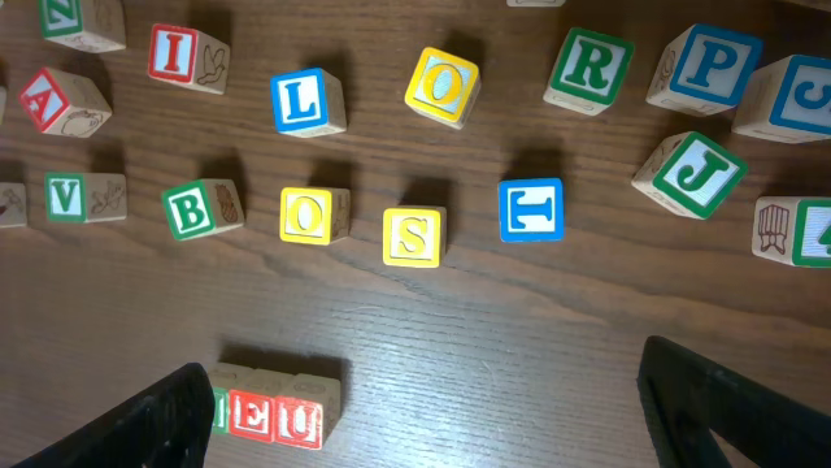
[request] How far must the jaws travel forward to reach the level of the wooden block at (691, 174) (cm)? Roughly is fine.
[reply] roughly 11 centimetres
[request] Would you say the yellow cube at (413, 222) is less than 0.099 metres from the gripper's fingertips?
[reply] no
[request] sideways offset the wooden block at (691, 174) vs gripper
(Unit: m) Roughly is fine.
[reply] right by 0.13 metres
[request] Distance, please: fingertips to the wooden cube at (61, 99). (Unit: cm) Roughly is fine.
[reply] roughly 29 centimetres
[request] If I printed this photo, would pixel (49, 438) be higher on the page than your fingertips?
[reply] no
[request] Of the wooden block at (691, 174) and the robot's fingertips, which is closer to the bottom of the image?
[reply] the robot's fingertips
